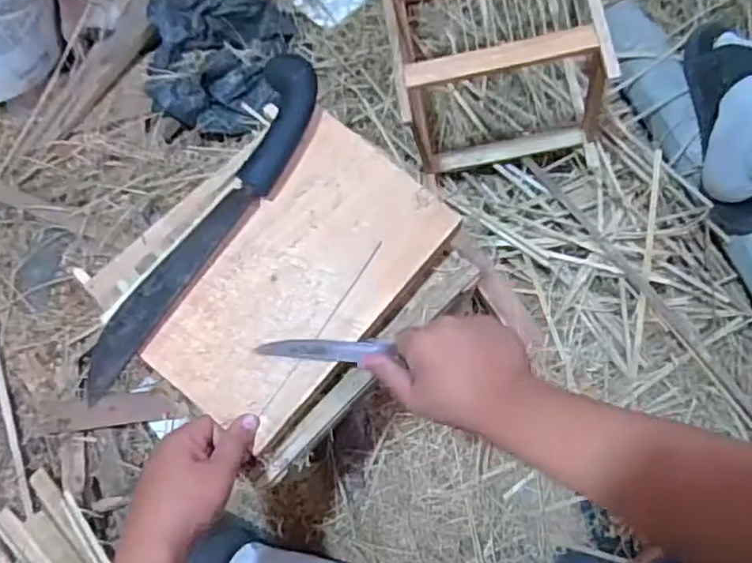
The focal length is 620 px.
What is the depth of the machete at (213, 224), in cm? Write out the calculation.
Opposite edges: (306, 60), (92, 404)
Physical size ≈ 36.9 cm
Apparent size = √((306 − 92)² + (404 − 60)²) = 405 px
Depth = focal length × physical size / apparent size = 620 × 36.9 / 405 = 56.5 cm
